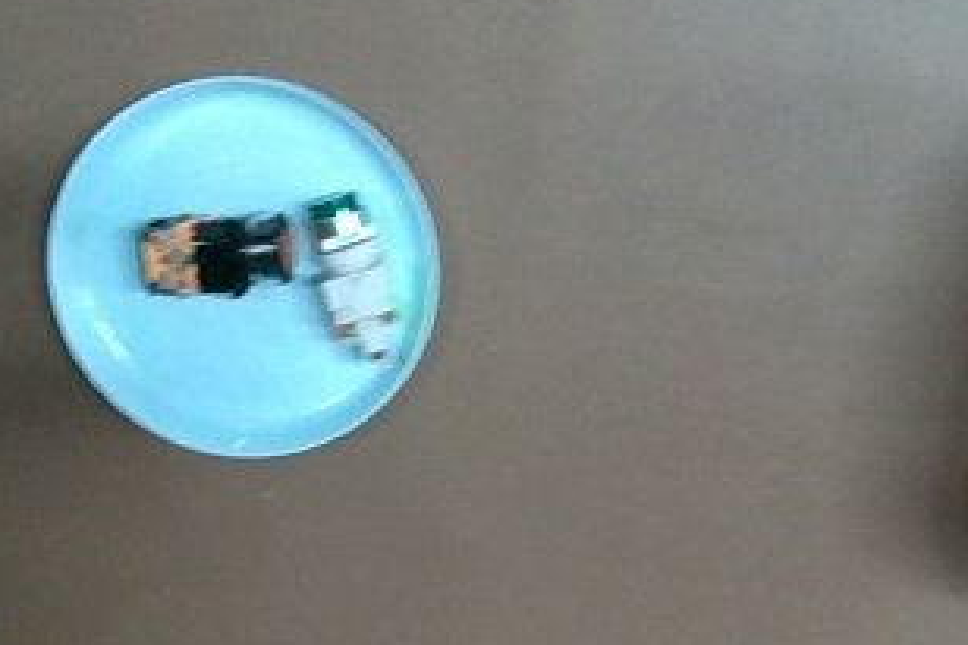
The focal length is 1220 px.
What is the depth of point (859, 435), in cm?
61.3
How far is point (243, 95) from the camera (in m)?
0.57
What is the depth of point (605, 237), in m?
0.59
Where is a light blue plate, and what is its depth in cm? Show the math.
Location: (249, 372)
Edge pixels: (48, 267), (438, 267)
Apparent size = 438 - 48 = 390 px
Actual size ≈ 18.7 cm
Depth = focal length × actual size / apparent size = 1220 × 18.7 / 390 = 58.5 cm
